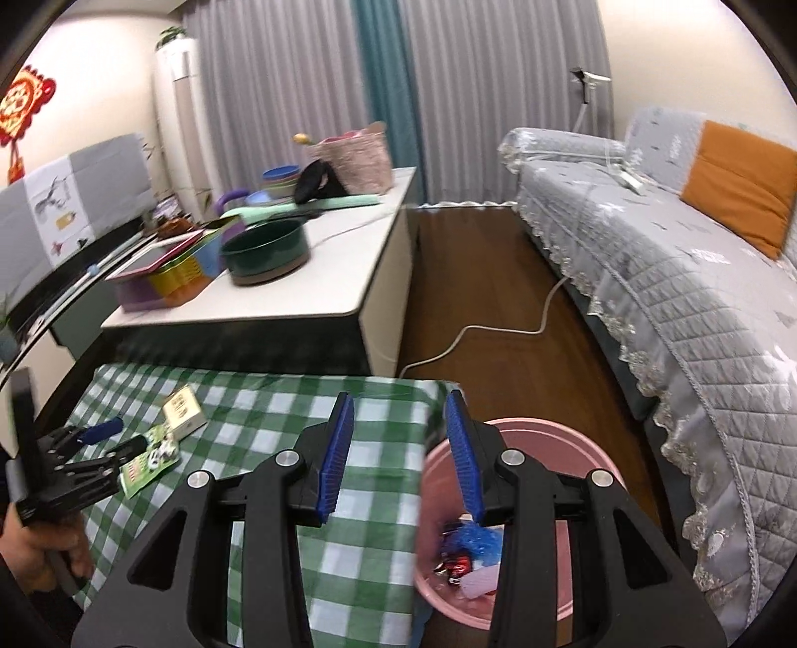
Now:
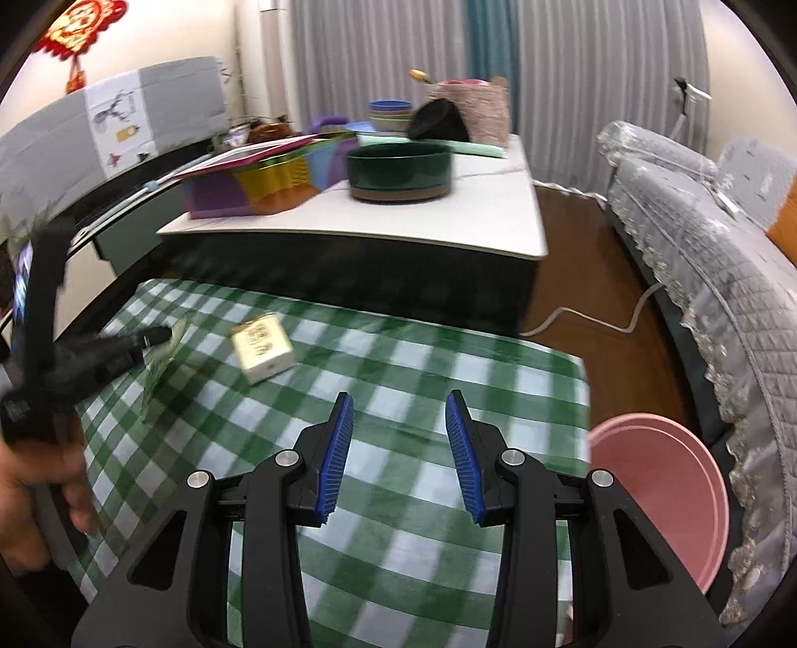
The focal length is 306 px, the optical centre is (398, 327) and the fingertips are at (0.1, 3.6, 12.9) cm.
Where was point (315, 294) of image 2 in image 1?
[220, 364]
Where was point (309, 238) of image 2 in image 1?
[204, 325]
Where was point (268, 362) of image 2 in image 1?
[186, 422]
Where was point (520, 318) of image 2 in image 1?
[364, 358]
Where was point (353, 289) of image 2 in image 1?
[247, 356]
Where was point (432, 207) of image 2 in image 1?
[294, 278]
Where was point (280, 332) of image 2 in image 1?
[192, 398]
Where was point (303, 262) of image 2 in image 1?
[209, 340]
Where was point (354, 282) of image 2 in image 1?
[248, 350]
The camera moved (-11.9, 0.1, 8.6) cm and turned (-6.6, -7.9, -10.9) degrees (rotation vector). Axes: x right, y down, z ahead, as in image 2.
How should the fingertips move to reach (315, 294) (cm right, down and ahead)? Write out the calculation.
In image 1: (220, 364)
Lens distortion: too large to triangulate
Depth by eye ≈ 35.8 cm
Right of the camera ≈ -10.0 cm
Down from the camera ≈ -3.9 cm
Offset = (right, down, depth) − fingertips = (-10.0, -3.9, 35.8) − (0.1, 3.6, 12.9) = (-10.1, -7.5, 22.9) cm
If I closed now, would that point be between the fingertips? no
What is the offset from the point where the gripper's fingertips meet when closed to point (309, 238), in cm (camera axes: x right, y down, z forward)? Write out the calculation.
In image 1: (204, 325)
Lens distortion: too large to triangulate
Depth by eye ≈ 30.5 cm
Right of the camera ≈ -9.5 cm
Down from the camera ≈ -9.5 cm
Offset = (right, down, depth) − fingertips = (-9.5, -9.5, 30.5) − (0.1, 3.6, 12.9) = (-9.6, -13.1, 17.6) cm
If I closed now, would that point be between the fingertips? no
